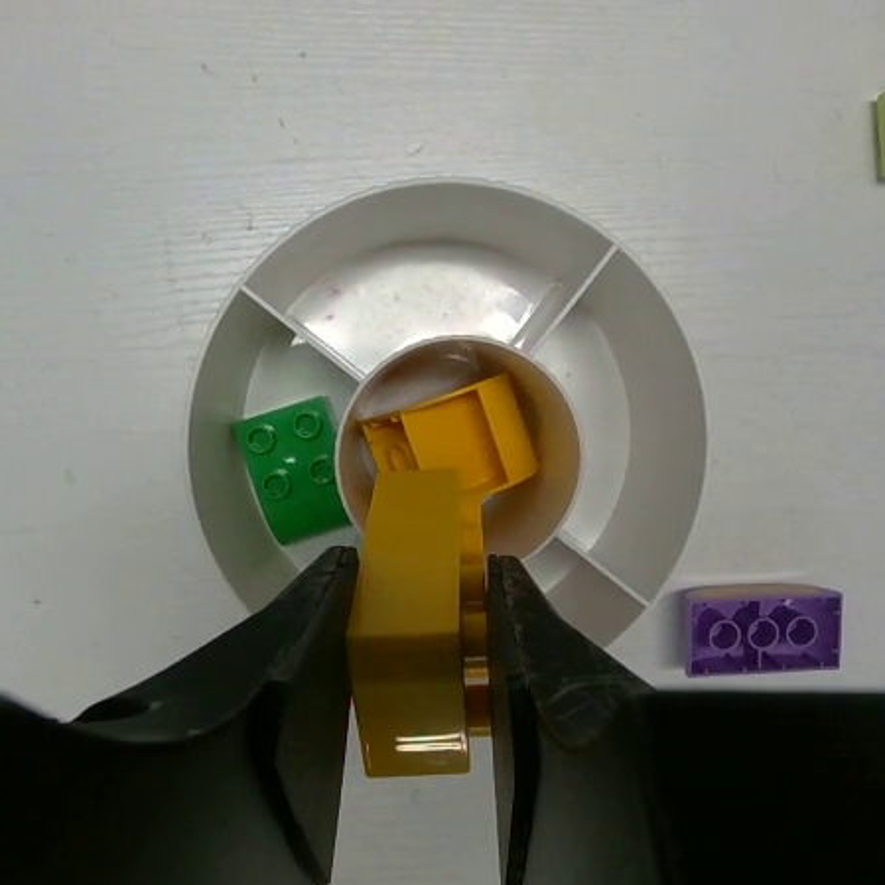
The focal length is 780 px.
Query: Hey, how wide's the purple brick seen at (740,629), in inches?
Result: 1.3 in
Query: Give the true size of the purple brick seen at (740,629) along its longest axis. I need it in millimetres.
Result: 65 mm
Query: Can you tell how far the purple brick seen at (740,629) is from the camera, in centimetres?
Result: 30.6 cm
